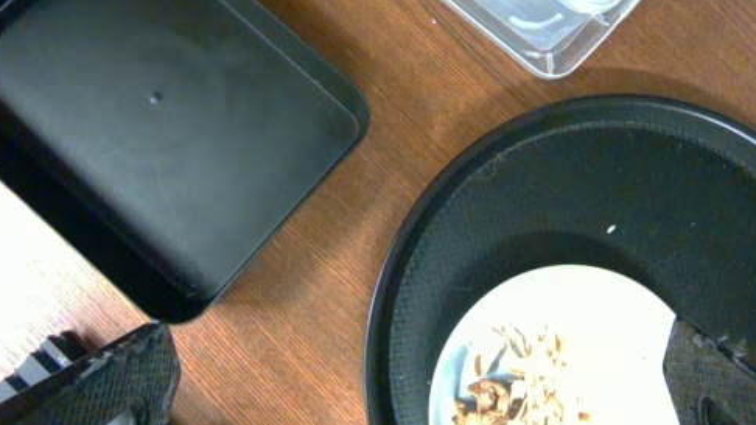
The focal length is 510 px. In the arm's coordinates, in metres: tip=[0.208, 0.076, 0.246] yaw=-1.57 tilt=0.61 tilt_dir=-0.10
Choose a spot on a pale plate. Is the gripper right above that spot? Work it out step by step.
Pale plate: at (602, 312)
Where the gripper would land: (397, 272)
Offset right in the picture ≈ 0.141 m
Offset up in the picture ≈ -0.026 m
Picture right, in the arm's axes = (cos(yaw), sin(yaw)) = (cos(-1.57), sin(-1.57)) = (0.001, -1.000)
Picture up, in the arm's axes = (-sin(yaw), cos(yaw)) = (1.000, 0.001)
Move = offset right × picture right + offset up × picture up = 0.141 × (0.001, -1.000) + (-0.026) × (1.000, 0.001) = (-0.026, -0.141) m
Target = tip + move = (0.208, 0.076) + (-0.026, -0.141) = (0.182, -0.065) m
Length of the move = √((-0.026)² + (-0.141)²) = 0.143 m
Lined up (within 0.02 m)? 0.143 ≥ 0.02, so no
